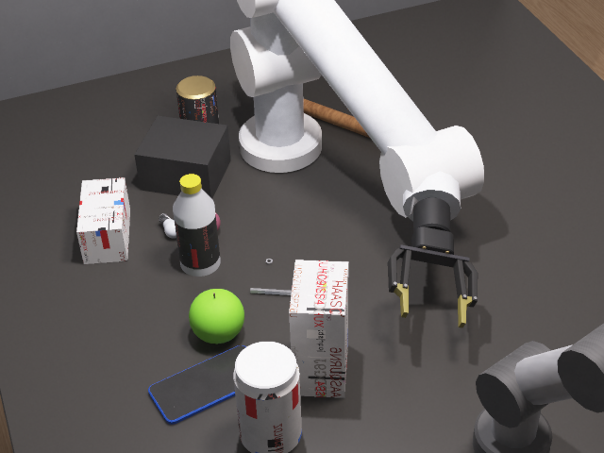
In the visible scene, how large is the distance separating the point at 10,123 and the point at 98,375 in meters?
0.642

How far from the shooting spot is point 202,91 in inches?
70.26

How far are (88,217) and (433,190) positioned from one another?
0.526 m

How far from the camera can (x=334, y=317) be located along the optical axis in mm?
1346

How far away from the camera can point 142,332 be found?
5.085ft

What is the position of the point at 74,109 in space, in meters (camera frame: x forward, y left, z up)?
(1.965, 0.418, 0.215)

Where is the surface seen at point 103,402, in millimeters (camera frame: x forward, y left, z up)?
(1457, 270, -239)

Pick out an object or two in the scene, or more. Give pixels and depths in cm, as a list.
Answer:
- box [104, 221]: 162.8 cm

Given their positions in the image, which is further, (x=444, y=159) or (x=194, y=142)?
(x=194, y=142)

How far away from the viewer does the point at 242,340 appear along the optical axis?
1.534 m

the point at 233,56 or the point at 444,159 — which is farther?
the point at 233,56

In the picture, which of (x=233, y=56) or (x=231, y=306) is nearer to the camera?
(x=231, y=306)

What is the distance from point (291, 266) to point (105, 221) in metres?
0.291

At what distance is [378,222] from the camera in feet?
5.622

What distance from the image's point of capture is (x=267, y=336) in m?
1.538

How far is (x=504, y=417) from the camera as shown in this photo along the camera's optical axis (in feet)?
4.227

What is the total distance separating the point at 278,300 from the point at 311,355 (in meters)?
0.207

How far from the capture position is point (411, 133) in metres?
1.565
